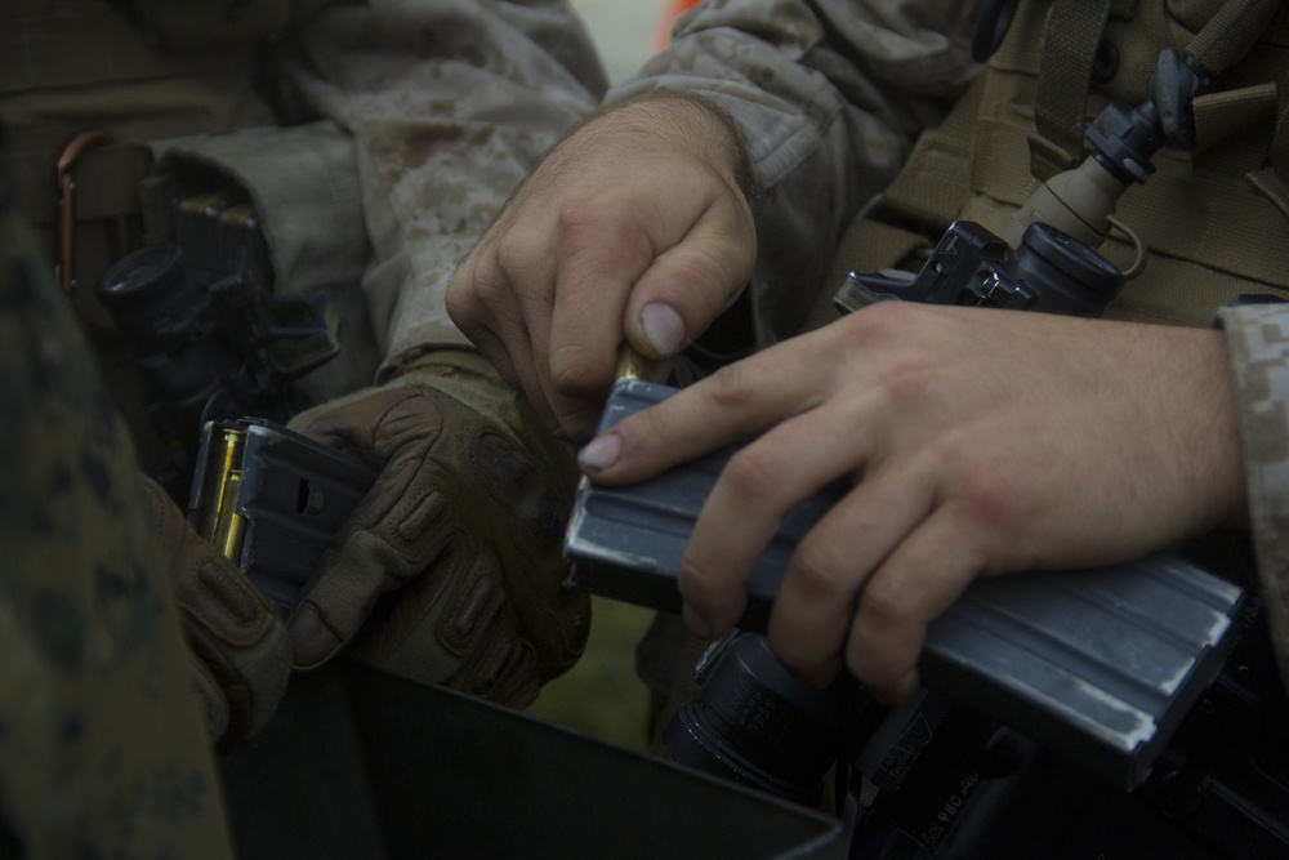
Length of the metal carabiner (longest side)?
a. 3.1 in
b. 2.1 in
a
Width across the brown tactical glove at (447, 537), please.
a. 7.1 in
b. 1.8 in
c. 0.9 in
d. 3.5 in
d
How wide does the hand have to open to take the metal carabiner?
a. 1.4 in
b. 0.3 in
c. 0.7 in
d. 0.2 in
a
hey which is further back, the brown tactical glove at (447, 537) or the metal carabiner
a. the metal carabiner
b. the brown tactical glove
a
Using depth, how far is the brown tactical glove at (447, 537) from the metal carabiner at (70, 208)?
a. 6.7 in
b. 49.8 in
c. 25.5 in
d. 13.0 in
d
